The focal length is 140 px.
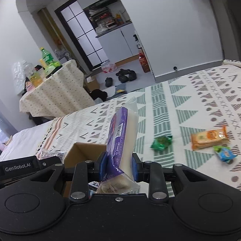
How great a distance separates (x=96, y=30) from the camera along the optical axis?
7.940 feet

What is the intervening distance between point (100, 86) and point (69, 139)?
1.726m

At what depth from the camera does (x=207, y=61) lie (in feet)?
4.162

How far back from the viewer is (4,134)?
6.269 ft

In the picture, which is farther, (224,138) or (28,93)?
(28,93)

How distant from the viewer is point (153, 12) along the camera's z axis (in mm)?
1054

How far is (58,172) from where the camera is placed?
3.07 inches

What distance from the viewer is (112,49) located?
97.00 inches

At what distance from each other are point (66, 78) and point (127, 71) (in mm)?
1233

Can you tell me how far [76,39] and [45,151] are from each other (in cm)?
308.5

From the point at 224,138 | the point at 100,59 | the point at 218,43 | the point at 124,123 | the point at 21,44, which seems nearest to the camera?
the point at 124,123

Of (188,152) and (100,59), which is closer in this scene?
(188,152)

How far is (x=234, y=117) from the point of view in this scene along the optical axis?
290 mm

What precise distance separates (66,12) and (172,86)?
3.311m

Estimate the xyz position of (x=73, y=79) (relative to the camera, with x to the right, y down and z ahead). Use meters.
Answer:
(-0.344, -0.305, 0.943)

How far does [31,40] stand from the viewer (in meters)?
1.269

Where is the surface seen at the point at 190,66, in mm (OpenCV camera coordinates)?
(812, -628, 1371)
